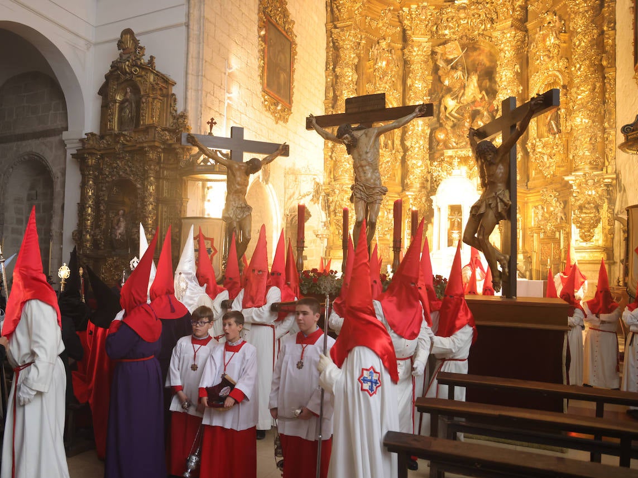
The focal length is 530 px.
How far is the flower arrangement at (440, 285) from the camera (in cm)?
654.7
